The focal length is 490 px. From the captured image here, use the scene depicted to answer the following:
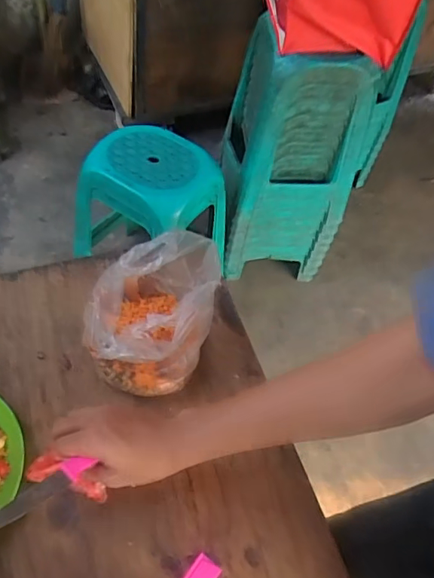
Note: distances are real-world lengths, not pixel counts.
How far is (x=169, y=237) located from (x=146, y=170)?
0.904 metres

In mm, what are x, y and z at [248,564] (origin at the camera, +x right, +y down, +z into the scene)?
(32, 289, 511)

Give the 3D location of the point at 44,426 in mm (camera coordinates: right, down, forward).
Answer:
(-216, 172, 583)

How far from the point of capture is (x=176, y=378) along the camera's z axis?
23.80 inches

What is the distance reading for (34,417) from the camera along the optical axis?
58.8cm

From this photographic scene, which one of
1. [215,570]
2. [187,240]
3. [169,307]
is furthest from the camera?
[169,307]

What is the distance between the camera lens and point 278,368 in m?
1.760

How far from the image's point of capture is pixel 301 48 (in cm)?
140.6

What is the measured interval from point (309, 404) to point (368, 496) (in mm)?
1224

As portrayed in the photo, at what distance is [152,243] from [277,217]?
1.168 metres

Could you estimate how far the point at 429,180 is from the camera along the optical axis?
106.65 inches

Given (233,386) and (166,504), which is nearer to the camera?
(166,504)

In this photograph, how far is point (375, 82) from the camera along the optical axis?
1.391m

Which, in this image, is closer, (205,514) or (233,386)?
(205,514)

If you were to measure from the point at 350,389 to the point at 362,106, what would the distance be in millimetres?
1183

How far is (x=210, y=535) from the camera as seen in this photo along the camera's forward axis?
527mm

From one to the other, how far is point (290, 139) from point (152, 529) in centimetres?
123.1

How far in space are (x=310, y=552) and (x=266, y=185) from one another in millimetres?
1249

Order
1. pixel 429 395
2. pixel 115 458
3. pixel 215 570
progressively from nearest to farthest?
pixel 429 395 < pixel 115 458 < pixel 215 570

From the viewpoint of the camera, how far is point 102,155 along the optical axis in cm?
148.7

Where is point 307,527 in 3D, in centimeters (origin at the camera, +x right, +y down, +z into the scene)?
(9.7, 26.2, 54.2)

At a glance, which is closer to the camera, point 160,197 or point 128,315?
point 128,315

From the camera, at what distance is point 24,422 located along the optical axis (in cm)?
57.9
